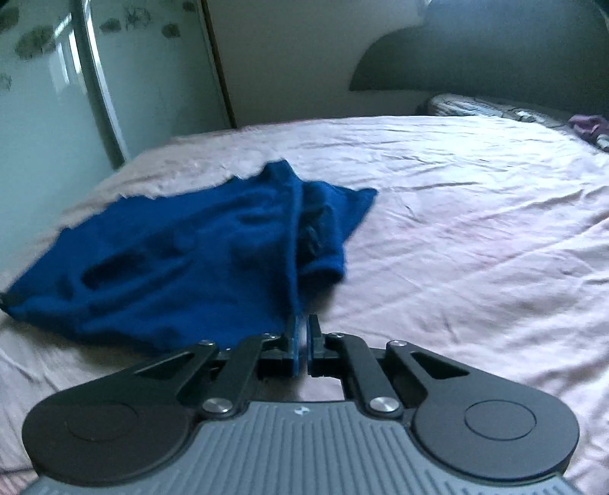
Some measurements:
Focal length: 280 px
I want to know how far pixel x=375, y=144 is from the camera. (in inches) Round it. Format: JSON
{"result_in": 17}
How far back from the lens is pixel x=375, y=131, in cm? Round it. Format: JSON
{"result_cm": 51}
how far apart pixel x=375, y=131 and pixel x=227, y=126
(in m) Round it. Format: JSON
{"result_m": 1.39}
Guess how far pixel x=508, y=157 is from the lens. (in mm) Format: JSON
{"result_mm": 328}
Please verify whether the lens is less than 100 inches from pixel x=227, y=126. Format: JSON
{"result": true}
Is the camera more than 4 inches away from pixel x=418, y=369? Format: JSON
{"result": false}
